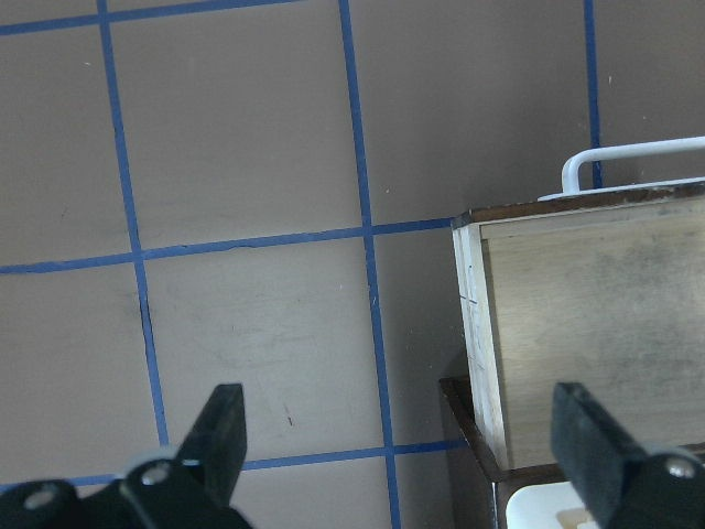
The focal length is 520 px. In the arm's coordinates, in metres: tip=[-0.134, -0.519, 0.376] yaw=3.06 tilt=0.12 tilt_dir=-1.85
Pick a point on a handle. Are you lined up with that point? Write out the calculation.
Handle: pixel (686, 143)
Spot straight below the gripper: (372, 270)
Offset right in the image ≈ 0.228 m
Offset up in the image ≈ 0.103 m
Image right, in the arm's axes = (cos(yaw), sin(yaw)) = (cos(3.06), sin(3.06)) = (-0.997, 0.082)
Image up, in the arm's axes = (-sin(yaw), cos(yaw)) = (-0.082, -0.997)
Move = offset right × image right + offset up × image up = 0.228 × (-0.997, 0.082) + 0.103 × (-0.082, -0.997) = (-0.236, -0.084) m
Goal = tip + move = (-0.134, -0.519) + (-0.236, -0.084) = (-0.370, -0.603) m
Distance to move = √((-0.236)² + (-0.084)²) = 0.251 m
Lined up (within 0.02 m)? 0.251 ≥ 0.02, so no
